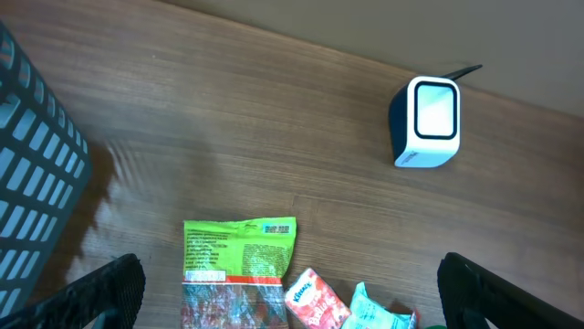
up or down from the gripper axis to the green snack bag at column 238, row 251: Down.
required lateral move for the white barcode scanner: Right.
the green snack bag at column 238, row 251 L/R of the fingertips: Left.
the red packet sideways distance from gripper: 28 mm to the right.
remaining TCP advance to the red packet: 174 mm.
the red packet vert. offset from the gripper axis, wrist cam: 235 mm down.
